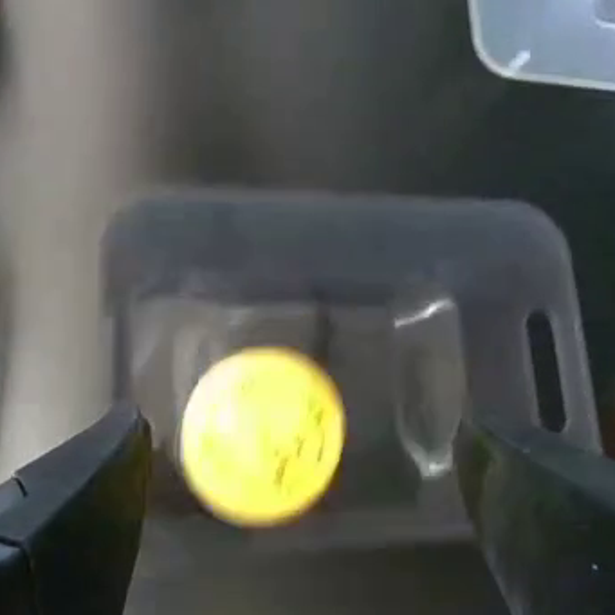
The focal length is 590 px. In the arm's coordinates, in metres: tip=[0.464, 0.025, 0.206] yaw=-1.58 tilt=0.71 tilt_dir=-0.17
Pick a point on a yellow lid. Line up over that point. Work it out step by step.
Yellow lid: at (264, 435)
Where the gripper would land: (249, 475)
Offset right in the picture ≈ 0.004 m
Offset up in the picture ≈ 0.012 m
Picture right, in the arm's axes = (cos(yaw), sin(yaw)) = (cos(-1.58), sin(-1.58)) = (-0.009, -1.000)
Picture up, in the arm's axes = (-sin(yaw), cos(yaw)) = (1.000, -0.009)
Move = offset right × picture right + offset up × picture up = 0.004 × (-0.009, -1.000) + 0.012 × (1.000, -0.009) = (0.012, -0.004) m
New position = tip + move = (0.464, 0.025) + (0.012, -0.004) = (0.476, 0.021) m
Distance to move = √(0.012² + (-0.004)²) = 0.013 m
Lined up before moving (within 0.02 m)? 0.013 < 0.02, so yes
